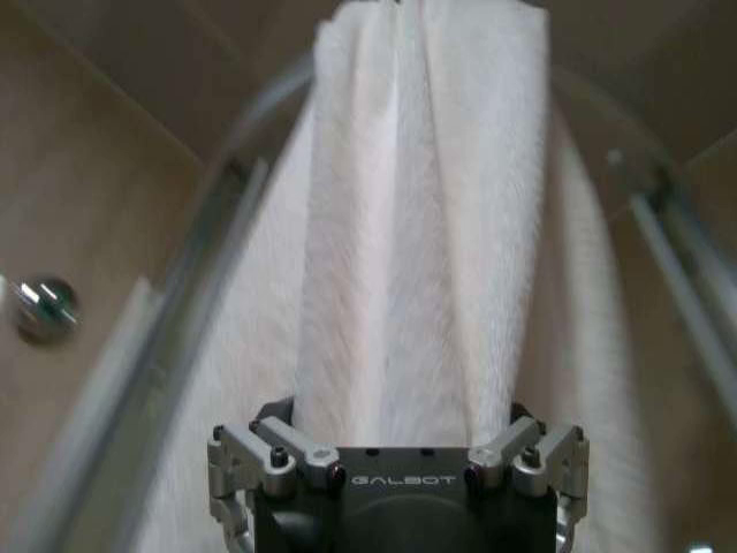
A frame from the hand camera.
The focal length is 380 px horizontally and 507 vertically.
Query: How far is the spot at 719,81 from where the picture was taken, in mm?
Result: 793
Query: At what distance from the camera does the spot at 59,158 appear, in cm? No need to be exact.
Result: 76
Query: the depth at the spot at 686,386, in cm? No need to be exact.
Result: 74
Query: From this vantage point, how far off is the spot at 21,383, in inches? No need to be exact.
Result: 24
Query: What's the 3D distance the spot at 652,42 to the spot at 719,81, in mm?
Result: 174
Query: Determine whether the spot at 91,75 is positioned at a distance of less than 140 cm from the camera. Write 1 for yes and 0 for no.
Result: 1
